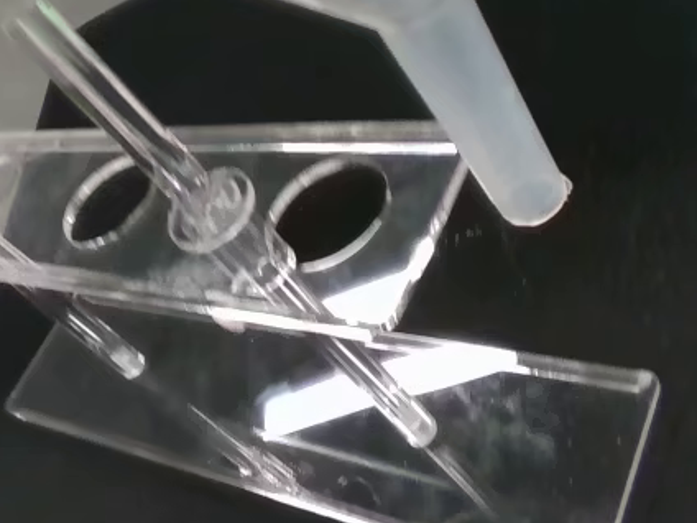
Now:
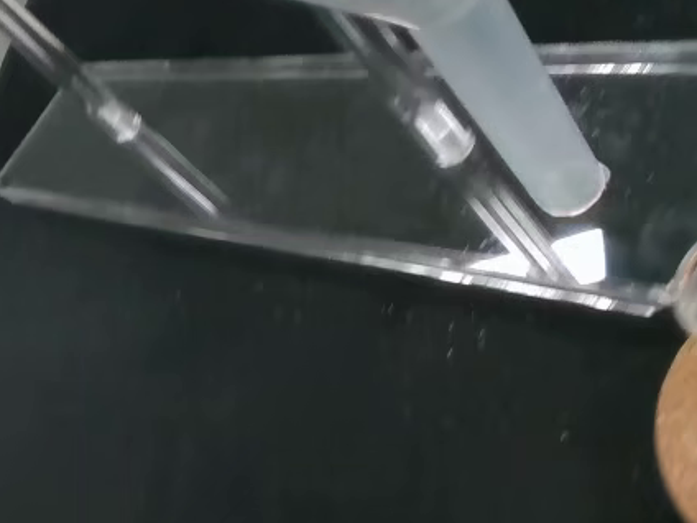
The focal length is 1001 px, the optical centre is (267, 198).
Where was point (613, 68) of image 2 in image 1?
[540, 372]
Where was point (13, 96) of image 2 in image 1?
[12, 308]
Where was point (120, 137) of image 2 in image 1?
[127, 374]
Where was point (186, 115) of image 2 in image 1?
[185, 358]
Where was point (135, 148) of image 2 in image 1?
[141, 385]
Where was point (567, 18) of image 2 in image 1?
[500, 319]
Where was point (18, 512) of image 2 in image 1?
out of view
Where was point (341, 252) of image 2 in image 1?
[333, 512]
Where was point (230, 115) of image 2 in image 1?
[226, 365]
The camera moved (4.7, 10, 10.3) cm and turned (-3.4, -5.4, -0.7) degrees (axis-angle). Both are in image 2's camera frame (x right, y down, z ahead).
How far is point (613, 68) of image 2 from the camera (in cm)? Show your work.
In image 1: (540, 372)
Lens distortion: small
With the camera's turn undone = (540, 372) rotated by (3.4, 5.4, 0.7) degrees = (640, 320)
Shift in y = 320 - 68 = 252 px
Pixels from centre = 320 - 198 = 122 px
Depth = (focal length · move down - pixels from centre · move ahead) / shift = (1001 · 10 - 122 · 10.3) / 252 = (10010 - 1256.6) / 252 = 8753.4 / 252 = 34.7 cm
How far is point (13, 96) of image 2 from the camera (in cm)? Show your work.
In image 1: (12, 308)
Lens distortion: small
With the camera's turn undone = (12, 308) rotated by (3.4, 5.4, 0.7) degrees = (110, 244)
Shift in y = 244 - 96 = 148 px
Pixels from centre = 244 - 198 = 46 px
Depth = (focal length · move down - pixels from centre · move ahead) / shift = (1001 · 10 - 46 · 10.3) / 148 = (10010 - 473.8) / 148 = 9536.2 / 148 = 64.4 cm
